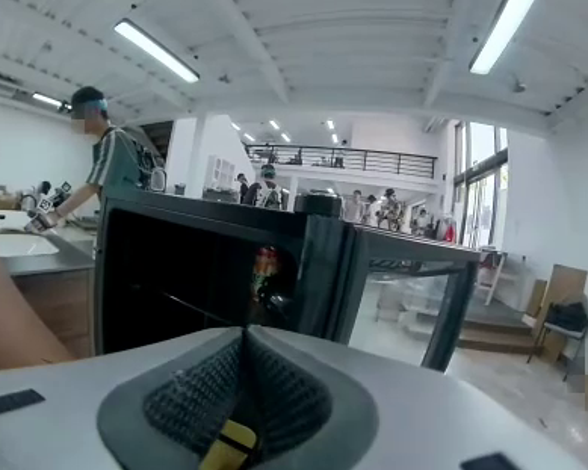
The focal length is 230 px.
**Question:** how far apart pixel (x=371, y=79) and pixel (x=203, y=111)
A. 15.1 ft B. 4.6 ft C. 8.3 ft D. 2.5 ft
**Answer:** C

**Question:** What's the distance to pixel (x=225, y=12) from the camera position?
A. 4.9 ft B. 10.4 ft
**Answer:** A

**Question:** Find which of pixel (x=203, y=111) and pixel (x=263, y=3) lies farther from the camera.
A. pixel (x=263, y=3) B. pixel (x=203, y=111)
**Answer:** B

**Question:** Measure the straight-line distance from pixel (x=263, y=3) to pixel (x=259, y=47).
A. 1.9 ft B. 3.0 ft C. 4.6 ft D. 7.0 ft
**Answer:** A

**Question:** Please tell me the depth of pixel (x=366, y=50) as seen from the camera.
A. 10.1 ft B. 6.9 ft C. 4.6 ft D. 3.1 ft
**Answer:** B

